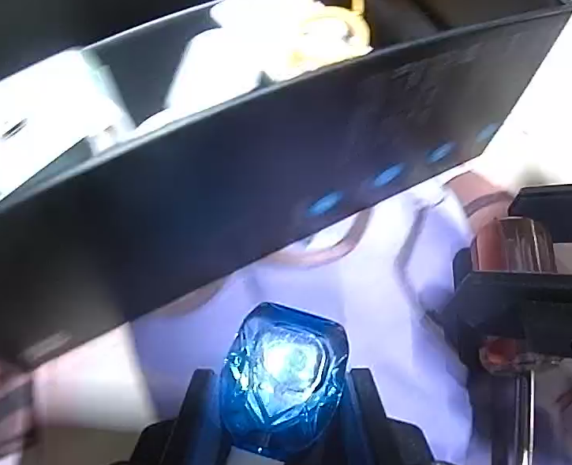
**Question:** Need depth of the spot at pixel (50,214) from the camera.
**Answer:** 7.4 cm

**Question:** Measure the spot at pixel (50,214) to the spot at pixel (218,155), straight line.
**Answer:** 3.2 cm

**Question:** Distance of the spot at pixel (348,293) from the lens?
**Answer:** 14.3 cm

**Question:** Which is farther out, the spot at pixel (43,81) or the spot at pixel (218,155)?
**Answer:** the spot at pixel (43,81)

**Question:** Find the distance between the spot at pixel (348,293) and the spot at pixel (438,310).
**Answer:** 2.9 cm

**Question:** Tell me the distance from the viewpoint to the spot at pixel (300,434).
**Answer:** 11.2 cm

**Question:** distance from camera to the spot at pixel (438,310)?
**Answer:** 14.2 cm

